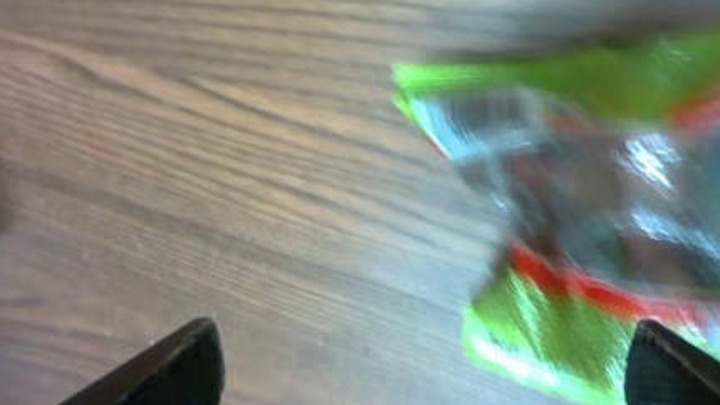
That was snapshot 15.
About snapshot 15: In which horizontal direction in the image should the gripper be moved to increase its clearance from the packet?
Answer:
left
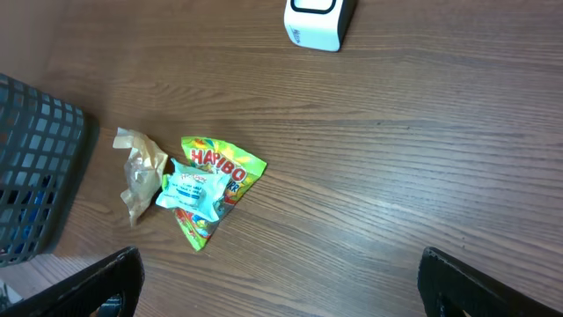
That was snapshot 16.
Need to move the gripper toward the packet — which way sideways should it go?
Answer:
left
